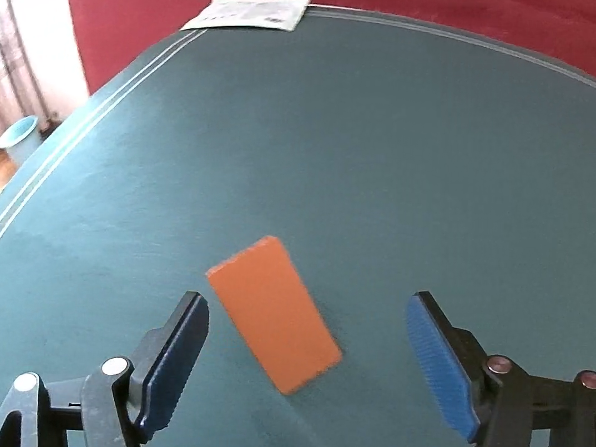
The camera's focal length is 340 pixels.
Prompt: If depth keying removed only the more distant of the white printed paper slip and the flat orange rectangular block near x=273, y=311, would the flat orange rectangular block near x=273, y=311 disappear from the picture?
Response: No.

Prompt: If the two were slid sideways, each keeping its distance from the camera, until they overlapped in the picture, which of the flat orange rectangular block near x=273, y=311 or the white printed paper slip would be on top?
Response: The flat orange rectangular block.

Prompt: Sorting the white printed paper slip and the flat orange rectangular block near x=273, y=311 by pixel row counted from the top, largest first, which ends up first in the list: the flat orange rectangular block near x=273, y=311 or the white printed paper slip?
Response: The flat orange rectangular block.

